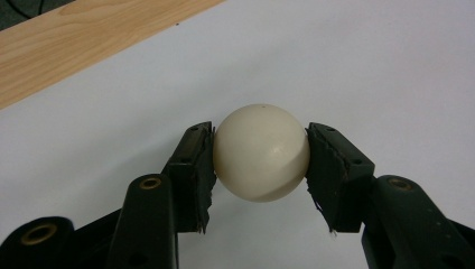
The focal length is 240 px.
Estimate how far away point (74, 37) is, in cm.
22.4
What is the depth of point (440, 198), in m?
0.167
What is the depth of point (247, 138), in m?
0.088
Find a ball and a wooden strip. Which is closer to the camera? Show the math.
Ball: at (261, 148), depth ≈ 8.5 cm
Wooden strip: at (62, 42), depth ≈ 22.2 cm
Compare the depths: 8.5 < 22.2
Answer: ball
